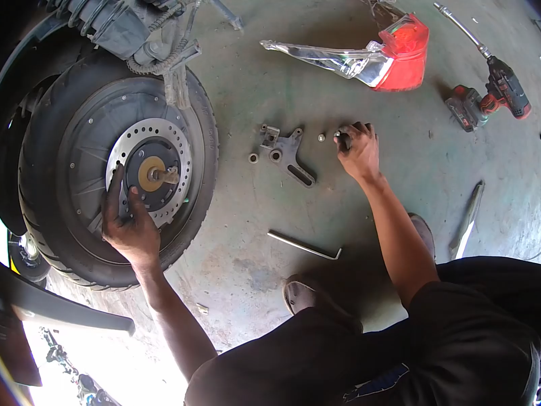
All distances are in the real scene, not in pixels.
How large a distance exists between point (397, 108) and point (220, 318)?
0.76m

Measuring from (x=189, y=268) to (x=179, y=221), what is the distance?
228mm

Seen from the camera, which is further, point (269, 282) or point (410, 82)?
point (269, 282)

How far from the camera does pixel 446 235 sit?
37.9 cm

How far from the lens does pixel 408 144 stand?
0.39 meters

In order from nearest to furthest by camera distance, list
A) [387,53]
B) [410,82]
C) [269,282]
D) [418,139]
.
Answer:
[387,53], [410,82], [418,139], [269,282]

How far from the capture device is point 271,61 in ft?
1.45

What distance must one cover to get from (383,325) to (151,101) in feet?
2.48

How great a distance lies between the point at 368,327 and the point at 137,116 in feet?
2.36

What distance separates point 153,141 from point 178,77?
0.342ft

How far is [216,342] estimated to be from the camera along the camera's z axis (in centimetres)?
58.4

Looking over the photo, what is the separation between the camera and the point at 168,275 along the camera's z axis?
59.3cm

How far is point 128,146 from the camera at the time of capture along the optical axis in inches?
9.23

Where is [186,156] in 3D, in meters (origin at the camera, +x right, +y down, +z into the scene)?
(-0.151, -0.084, 0.348)

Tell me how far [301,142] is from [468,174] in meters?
0.44

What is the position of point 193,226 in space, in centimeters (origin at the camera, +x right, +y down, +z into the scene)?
(-17.2, 5.1, 44.6)

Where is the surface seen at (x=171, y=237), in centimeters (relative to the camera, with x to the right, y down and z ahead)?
(-20.5, 6.9, 39.5)

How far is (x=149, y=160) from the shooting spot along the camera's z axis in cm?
28.1

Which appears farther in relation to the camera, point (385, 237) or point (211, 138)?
point (211, 138)

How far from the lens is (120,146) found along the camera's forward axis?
0.22 meters

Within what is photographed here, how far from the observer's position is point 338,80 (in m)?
0.41

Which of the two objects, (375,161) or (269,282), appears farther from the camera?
(269,282)

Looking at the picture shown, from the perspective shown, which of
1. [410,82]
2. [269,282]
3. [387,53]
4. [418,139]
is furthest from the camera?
[269,282]
